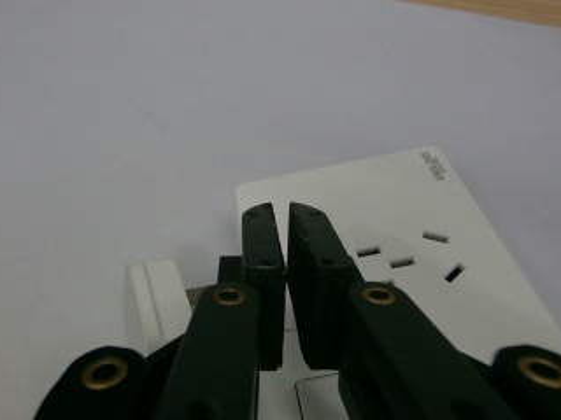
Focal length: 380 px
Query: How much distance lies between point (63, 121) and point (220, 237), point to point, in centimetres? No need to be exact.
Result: Roughly 14 centimetres.
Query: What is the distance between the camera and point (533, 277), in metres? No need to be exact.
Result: Roughly 0.15 metres.
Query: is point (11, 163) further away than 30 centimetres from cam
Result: Nope.
